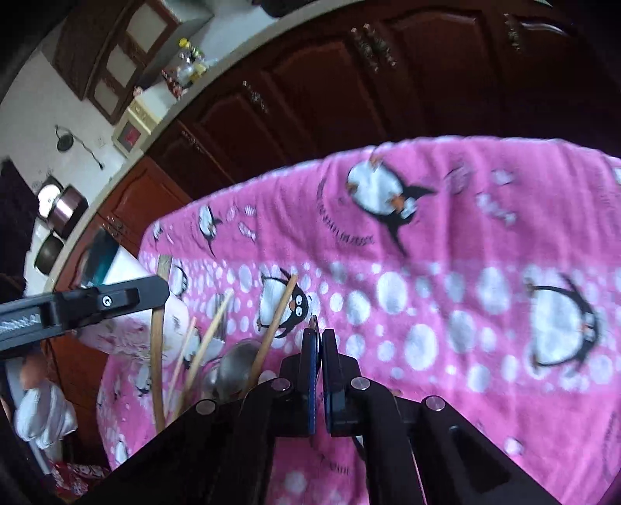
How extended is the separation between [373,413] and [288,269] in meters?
0.136

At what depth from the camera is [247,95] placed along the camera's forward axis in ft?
2.069

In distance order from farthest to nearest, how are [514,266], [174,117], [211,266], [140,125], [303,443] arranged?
1. [140,125]
2. [174,117]
3. [211,266]
4. [303,443]
5. [514,266]

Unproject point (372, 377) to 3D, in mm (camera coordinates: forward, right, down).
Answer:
(122, 33, 56)

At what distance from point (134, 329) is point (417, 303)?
23.9 cm

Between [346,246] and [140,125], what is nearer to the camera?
[346,246]

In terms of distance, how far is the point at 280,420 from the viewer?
0.066 m

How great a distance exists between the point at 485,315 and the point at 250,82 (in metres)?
0.869

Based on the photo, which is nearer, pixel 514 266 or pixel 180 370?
pixel 514 266

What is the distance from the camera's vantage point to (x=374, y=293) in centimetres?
14.2

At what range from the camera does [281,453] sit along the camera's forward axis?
0.389 ft

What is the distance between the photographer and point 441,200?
0.115 m

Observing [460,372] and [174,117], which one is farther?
[174,117]

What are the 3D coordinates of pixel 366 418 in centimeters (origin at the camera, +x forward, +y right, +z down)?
(6.5, 1.7, 4.5)

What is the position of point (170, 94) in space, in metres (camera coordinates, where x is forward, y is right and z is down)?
(0.971, -0.887, -1.135)

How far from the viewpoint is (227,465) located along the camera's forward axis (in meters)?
0.042

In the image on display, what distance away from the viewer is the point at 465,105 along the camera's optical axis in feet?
1.503

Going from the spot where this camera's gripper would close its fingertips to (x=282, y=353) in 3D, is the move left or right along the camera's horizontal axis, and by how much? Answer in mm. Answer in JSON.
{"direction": "left", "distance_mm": 22}

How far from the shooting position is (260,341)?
0.577 feet

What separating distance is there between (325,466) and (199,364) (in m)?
0.141

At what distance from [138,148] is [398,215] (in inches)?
68.59

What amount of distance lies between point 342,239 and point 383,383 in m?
0.091

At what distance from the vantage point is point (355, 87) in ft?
1.778

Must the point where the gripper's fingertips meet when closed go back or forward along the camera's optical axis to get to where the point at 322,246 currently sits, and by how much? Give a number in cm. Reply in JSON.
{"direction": "forward", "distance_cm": 3.4}

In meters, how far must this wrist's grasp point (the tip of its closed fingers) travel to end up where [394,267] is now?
0.063

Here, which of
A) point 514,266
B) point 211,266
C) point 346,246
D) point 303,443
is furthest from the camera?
point 211,266

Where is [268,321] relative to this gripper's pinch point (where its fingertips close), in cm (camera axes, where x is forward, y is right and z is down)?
(5.2, -3.5, -0.1)
